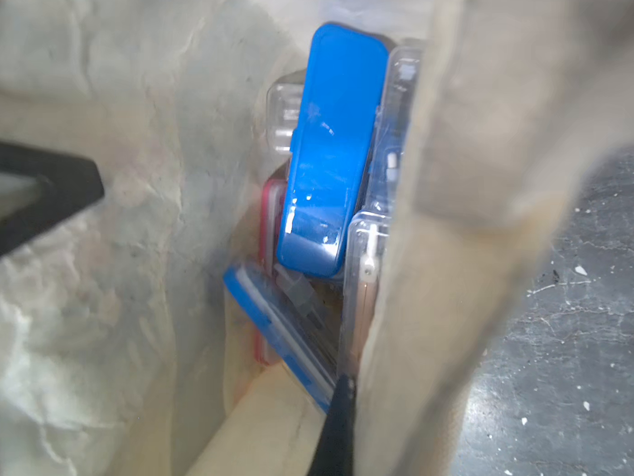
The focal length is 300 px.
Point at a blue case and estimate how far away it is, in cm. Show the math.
Location: (347, 63)
Edges: (291, 143), (367, 159)
Size in the image = sqrt((367 - 291)^2 + (159 - 143)^2) = 78 px
True size: about 4.4 cm
Distance from the camera = focal length * true size / size in the image = 300 * 4.4 / 78 = 16.9 cm
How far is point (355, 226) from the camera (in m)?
0.173
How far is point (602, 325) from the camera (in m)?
0.250
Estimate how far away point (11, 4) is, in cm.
8.1
